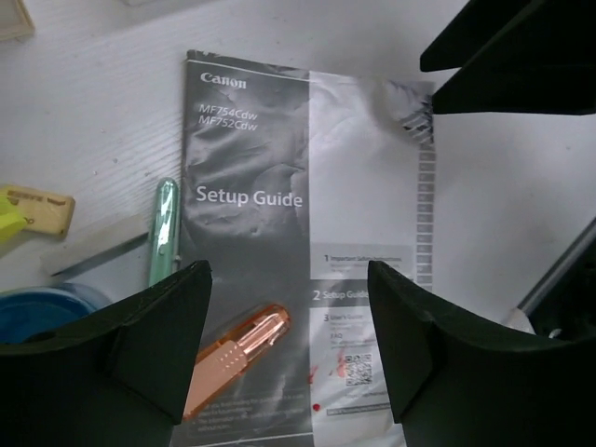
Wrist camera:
quick q: the surface at column 422, row 236 farther from cam than the surface at column 531, row 159?

No

Distance of the surface at column 39, row 289 from camera < 0.09 m?

No

Let me know the depth of the surface at column 504, row 268. Report lengths in meters. No need to be exact.

About 0.34 m from the camera.

Give me the range from the camera to the surface at column 103, row 73. Report lengths in meters. No need to be exact.

Depth: 0.23 m.

